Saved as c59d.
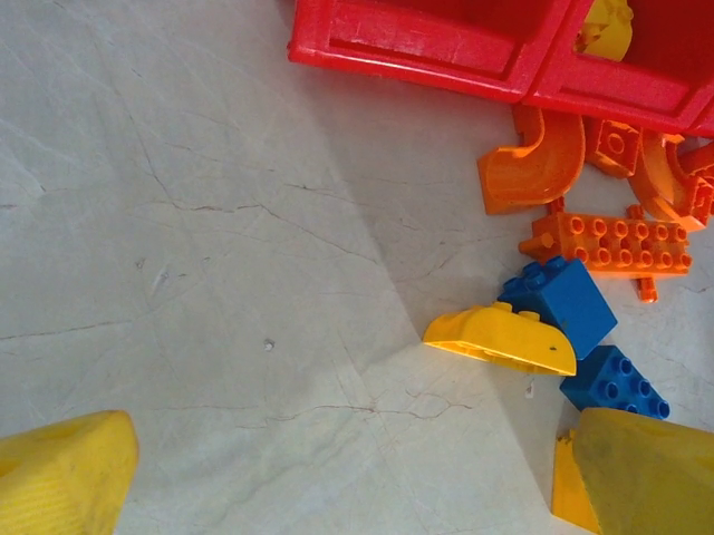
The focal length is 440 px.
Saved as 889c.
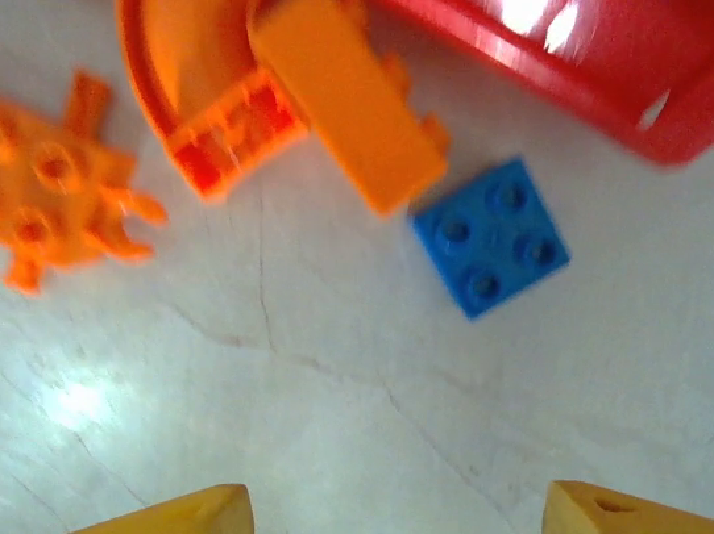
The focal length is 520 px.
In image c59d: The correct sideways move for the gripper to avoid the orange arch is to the left.
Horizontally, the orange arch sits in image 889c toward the left.
